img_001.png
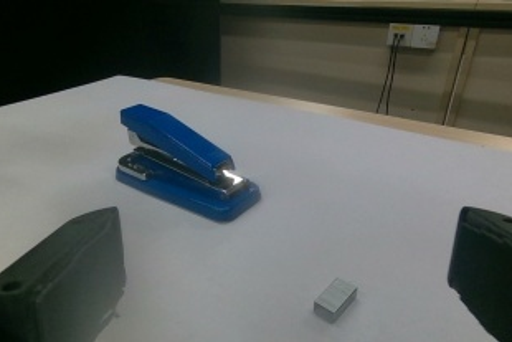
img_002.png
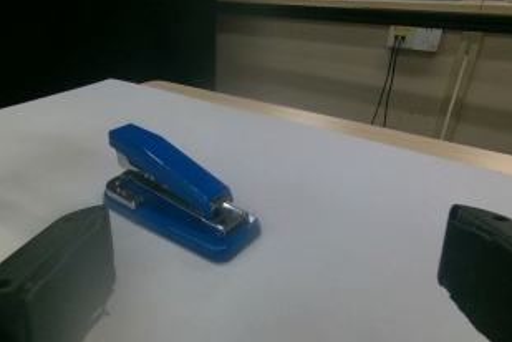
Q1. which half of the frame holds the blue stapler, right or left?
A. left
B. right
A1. A

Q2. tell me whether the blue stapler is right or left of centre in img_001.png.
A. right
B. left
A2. B

